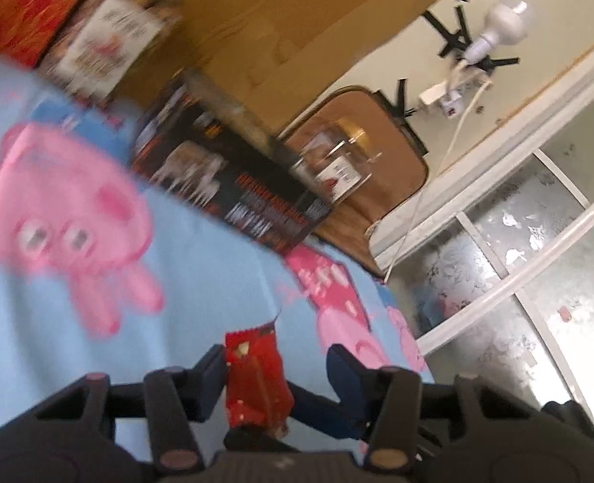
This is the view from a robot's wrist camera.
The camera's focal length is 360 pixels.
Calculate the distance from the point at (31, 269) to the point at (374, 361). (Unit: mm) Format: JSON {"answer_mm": 377}
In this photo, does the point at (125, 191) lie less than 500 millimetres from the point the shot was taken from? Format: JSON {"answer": true}
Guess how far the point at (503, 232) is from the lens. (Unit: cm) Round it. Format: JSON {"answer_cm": 72}
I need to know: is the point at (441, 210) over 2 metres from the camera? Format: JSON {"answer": false}
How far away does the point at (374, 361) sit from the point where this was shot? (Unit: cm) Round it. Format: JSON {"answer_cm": 41}
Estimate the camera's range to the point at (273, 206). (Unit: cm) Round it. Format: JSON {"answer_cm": 34}
